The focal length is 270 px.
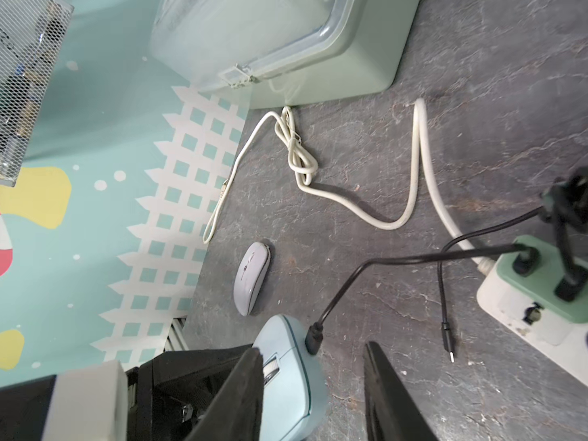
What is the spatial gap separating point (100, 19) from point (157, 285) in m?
0.512

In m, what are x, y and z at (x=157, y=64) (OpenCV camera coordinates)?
(-0.285, -0.307, 0.586)

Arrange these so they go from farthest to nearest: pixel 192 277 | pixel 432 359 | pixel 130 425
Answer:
1. pixel 192 277
2. pixel 432 359
3. pixel 130 425

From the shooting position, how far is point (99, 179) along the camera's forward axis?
56.2 cm

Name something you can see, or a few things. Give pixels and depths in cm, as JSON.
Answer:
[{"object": "plug", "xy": [313, 338], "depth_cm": 14.8}, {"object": "lavender mouse", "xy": [252, 275], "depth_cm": 42.9}]

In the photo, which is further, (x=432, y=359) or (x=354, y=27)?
(x=354, y=27)

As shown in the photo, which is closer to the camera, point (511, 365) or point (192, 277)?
point (511, 365)

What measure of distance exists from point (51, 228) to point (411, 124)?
2.104ft

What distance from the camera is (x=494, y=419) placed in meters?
0.187

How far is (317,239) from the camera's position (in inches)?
14.42

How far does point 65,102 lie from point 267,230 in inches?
17.06

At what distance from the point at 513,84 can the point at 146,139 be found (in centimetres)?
62.9

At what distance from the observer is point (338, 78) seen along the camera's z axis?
0.316 metres

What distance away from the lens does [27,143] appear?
0.397 meters

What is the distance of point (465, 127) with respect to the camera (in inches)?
9.65

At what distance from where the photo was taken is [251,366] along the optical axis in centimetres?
8.4

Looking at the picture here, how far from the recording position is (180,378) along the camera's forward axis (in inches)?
7.17

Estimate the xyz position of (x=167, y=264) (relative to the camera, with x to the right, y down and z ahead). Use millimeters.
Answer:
(-298, 95, 664)
